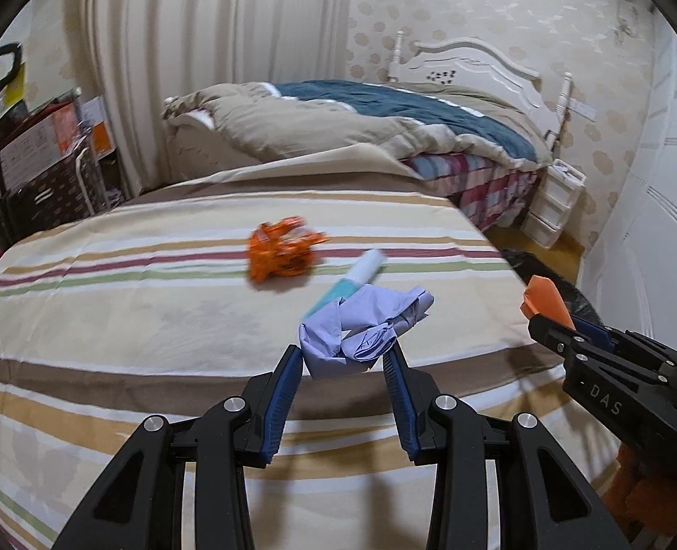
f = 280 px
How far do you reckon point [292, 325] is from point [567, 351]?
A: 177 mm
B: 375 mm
A
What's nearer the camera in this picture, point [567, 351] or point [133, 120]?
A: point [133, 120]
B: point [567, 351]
B
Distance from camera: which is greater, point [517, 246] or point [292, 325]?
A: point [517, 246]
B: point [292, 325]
A
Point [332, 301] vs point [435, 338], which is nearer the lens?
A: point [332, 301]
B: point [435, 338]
A
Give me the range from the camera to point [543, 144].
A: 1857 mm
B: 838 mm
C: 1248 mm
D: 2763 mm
C
